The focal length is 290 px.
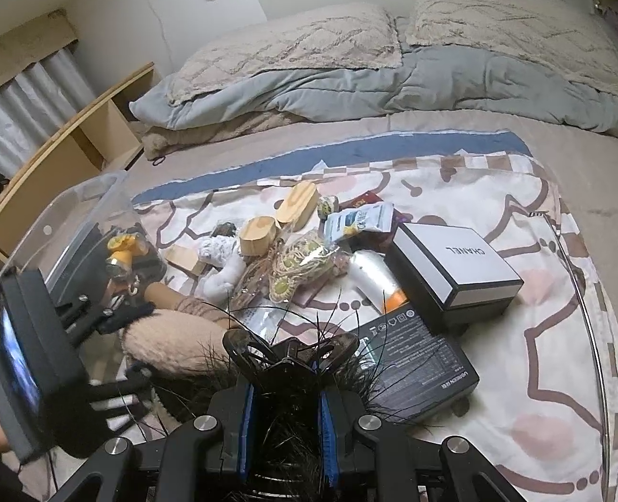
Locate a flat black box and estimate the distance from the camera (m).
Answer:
[417,365], 0.217 m

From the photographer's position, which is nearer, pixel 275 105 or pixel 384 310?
pixel 384 310

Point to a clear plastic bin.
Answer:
[59,231]

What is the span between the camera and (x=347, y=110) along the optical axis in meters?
0.649

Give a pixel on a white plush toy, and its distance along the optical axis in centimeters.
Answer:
(224,274), 37.7 centimeters

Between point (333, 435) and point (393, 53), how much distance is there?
76.6 cm

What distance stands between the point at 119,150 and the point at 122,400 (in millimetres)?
1203

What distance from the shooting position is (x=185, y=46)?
3.155 feet

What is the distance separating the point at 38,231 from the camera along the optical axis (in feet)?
1.298

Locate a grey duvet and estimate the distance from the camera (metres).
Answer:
[427, 78], 0.555 metres

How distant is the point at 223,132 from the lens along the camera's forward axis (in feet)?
2.604

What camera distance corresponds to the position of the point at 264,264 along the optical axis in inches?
14.60

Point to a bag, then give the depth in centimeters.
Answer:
(298,260), 35.0 centimeters

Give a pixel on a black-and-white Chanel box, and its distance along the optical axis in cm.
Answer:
(455, 269), 21.9 cm

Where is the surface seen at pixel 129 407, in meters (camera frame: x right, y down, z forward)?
(-0.132, 0.112, 0.165)

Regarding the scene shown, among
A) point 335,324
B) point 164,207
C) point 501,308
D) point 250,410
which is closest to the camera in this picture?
point 250,410

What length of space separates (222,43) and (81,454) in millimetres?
1026

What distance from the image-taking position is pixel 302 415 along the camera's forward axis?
0.097 metres

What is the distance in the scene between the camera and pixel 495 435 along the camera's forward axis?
0.184 m

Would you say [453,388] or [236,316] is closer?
[453,388]

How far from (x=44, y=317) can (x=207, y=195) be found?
0.452 m

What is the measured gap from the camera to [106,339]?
359 millimetres

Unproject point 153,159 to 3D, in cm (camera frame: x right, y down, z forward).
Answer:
(-52.5, -33.4, 88.2)
